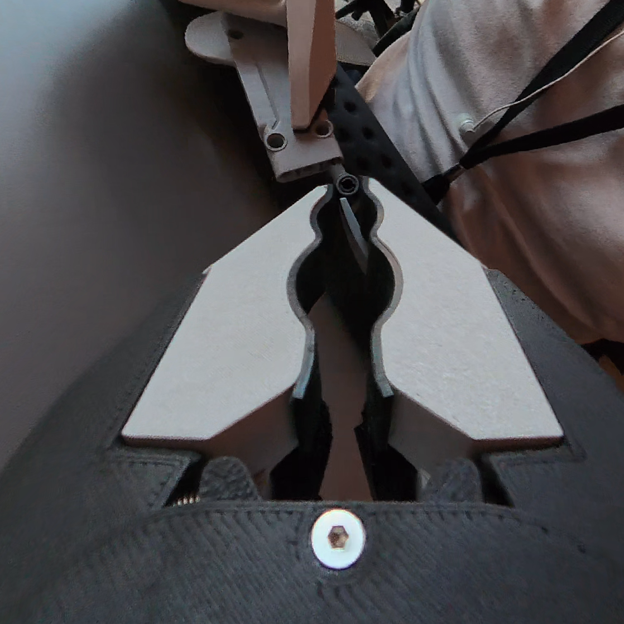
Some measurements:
Input: whats closer to the camera the spot at 240,115 or the spot at 596,301
Output: The spot at 240,115
Input: Please identify which of the spot at 284,496 and the spot at 534,167 is nearest the camera.
Output: The spot at 284,496
Input: Identify the one closer to the camera: the spot at 414,312 or the spot at 358,153.
Output: The spot at 414,312
